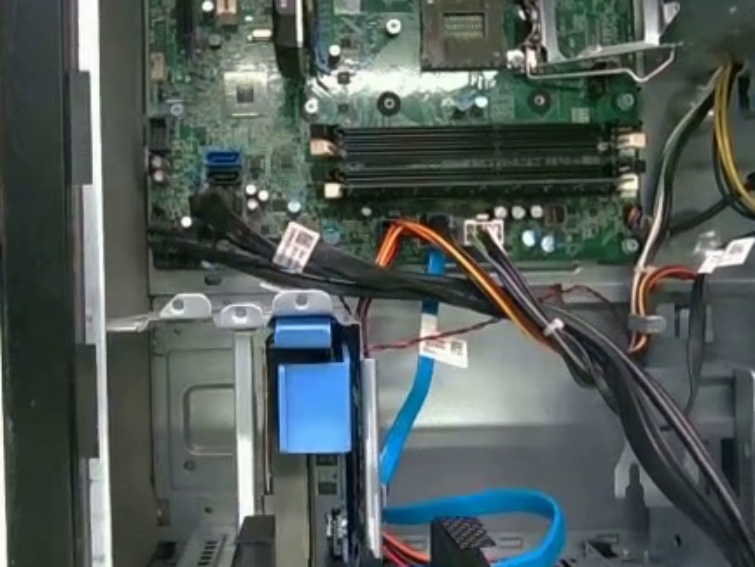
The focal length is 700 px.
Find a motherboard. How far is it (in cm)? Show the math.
Position in the image: (345, 25)
Endpoints: (149, 57), (600, 57)
Apparent size = 600 − 149 = 451 px
Physical size ≈ 21.9 cm
Depth = focal length × physical size ÷ apparent size = 700 × 21.9 ÷ 451 = 34.0 cm
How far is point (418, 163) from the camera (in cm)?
33.9
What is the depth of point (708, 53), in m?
0.316
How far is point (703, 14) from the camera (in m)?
0.299
